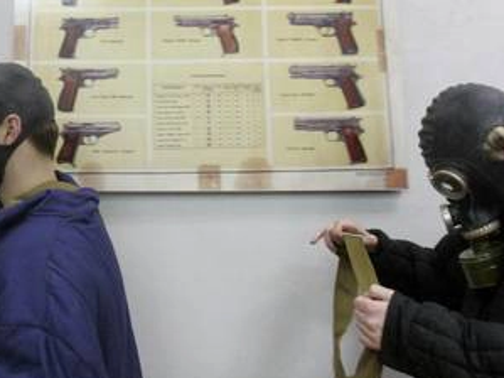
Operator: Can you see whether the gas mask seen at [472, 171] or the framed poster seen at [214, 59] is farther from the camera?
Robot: The framed poster.
